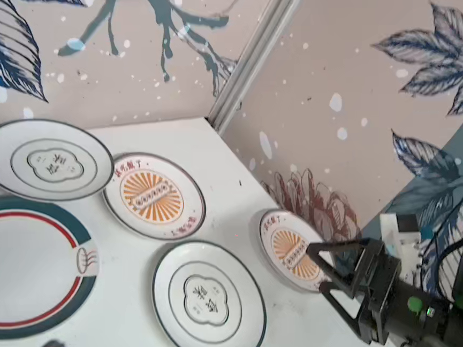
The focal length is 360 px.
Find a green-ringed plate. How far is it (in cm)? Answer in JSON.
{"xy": [7, 268], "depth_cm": 41.9}
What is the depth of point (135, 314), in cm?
46.3
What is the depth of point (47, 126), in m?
0.588
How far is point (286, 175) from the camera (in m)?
0.846
